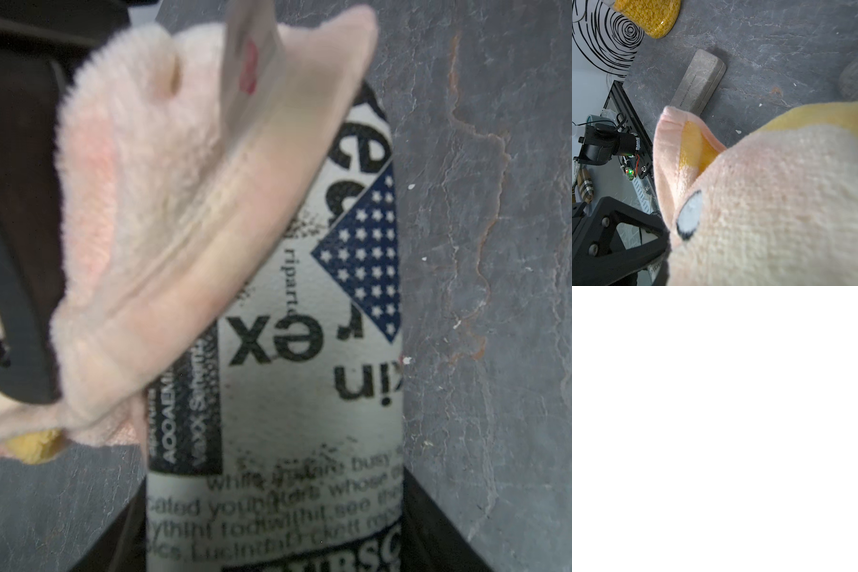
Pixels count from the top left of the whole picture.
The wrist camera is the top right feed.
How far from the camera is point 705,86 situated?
0.307 meters

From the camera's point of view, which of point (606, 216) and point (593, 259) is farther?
point (606, 216)

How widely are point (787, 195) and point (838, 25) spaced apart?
27.9 cm

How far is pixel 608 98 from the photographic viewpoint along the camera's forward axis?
1.995 feet

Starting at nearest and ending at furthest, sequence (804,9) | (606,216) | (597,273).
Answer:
(597,273) → (606,216) → (804,9)

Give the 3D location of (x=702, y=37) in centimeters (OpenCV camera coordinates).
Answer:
(-3.1, -22.4, 36.3)

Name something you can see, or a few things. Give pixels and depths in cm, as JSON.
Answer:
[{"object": "metal case", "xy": [698, 82], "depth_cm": 31.1}]

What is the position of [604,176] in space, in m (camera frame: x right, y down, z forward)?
(-0.436, 0.123, 0.575)

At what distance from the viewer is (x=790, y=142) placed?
6.0cm

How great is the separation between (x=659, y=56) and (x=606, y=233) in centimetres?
45.2

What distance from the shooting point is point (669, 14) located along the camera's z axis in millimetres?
393

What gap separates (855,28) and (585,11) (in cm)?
63.8

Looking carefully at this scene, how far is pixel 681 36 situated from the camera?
0.403 metres

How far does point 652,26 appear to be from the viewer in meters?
0.401

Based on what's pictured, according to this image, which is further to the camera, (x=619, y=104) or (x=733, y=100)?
(x=619, y=104)

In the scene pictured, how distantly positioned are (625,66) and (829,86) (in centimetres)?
64.9

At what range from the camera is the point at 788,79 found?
0.261 m

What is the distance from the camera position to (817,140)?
58mm
